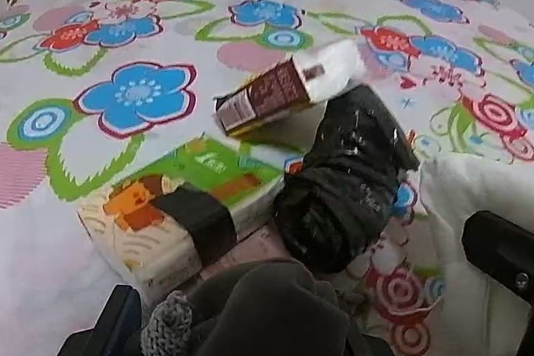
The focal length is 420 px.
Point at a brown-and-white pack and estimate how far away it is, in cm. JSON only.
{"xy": [288, 88], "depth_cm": 17.9}
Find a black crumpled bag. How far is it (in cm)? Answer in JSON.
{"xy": [349, 183], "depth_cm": 15.8}
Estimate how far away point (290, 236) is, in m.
0.150
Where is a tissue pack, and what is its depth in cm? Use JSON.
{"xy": [179, 210], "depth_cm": 15.0}
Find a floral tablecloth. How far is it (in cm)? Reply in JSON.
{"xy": [17, 135], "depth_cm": 24.4}
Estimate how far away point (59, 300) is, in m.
0.160
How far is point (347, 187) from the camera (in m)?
0.156
